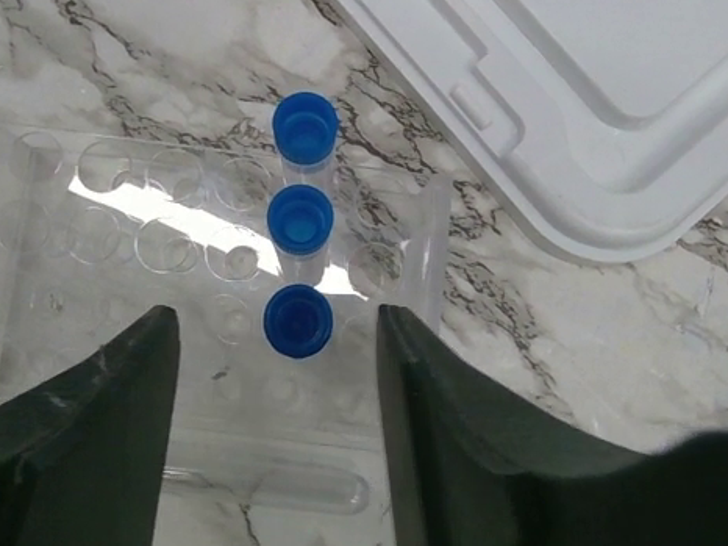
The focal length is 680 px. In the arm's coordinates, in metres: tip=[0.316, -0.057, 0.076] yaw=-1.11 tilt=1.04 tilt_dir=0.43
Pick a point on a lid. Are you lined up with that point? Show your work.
Lid: at (296, 321)
Spot straight below the gripper: (281, 322)
Gap right in the image ~ 0.002 m
Gap up in the image ~ -0.001 m
Image right, in the arm's axes = (cos(yaw), sin(yaw)) = (cos(-1.11), sin(-1.11)) = (0.445, -0.896)
Image up, in the arm's axes = (-sin(yaw), cos(yaw)) = (0.896, 0.445)
Move = gap right * image right + gap up * image up = 0.002 * (0.445, -0.896) + (-0.001) * (0.896, 0.445) = (0.000, -0.002) m
New position = tip + move = (0.316, -0.057) + (0.000, -0.002) = (0.316, -0.059) m
Distance to move = sqrt(0.000**2 + (-0.002)**2) = 0.002 m
Lined up (within 0.02 m)? 0.002 < 0.02, so yes
